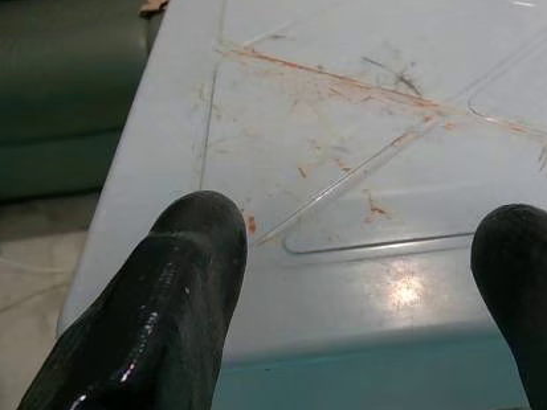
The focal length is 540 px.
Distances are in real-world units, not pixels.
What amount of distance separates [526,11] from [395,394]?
222 mm

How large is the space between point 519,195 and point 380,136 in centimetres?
5.7

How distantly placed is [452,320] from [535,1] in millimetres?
220

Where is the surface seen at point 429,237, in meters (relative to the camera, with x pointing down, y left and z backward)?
(0.010, -0.049, -0.163)

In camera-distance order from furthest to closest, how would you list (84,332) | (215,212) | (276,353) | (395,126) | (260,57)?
(260,57) → (395,126) → (276,353) → (215,212) → (84,332)

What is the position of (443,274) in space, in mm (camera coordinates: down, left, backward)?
(20, -50, -153)

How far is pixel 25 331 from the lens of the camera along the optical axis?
1037mm

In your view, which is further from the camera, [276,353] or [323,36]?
[323,36]

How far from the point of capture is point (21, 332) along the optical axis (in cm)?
103.6

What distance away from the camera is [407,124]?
0.682 feet

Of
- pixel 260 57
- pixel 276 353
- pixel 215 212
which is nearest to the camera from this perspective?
pixel 215 212

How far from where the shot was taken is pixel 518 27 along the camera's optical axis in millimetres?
257

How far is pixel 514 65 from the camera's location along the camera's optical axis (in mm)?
231

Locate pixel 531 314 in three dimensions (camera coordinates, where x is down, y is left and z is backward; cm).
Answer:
(1.7, -4.1, -8.1)

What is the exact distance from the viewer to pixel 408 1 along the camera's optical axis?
29.6cm

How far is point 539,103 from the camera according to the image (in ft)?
0.679

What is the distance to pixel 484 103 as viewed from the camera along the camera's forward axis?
0.212 meters

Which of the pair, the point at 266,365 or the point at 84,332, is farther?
the point at 266,365

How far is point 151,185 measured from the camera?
19.8 centimetres

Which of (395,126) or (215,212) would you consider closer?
(215,212)

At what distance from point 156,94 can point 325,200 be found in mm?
108

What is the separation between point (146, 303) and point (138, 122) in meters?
0.175
